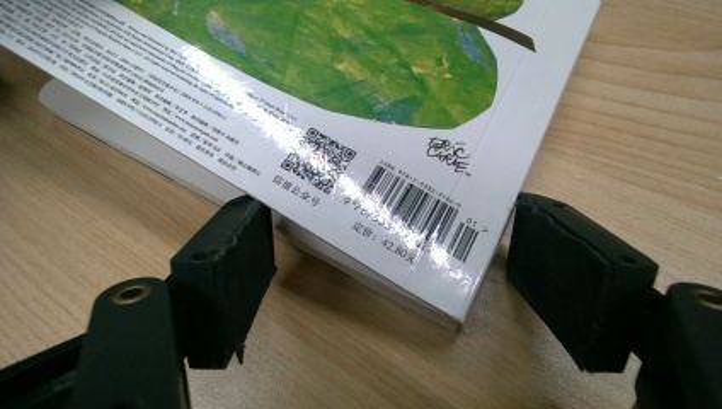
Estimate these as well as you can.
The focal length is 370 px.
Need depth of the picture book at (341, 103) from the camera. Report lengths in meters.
Roughly 0.108 meters.
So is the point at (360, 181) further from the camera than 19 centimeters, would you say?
No.
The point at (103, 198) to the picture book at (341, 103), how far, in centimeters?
roughly 9.2 centimeters
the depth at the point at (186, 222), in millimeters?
The point at (186, 222) sits about 122 millimeters away.
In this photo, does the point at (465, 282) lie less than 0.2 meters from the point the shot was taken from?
Yes.
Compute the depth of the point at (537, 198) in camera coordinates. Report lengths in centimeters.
8.3 centimeters or so.
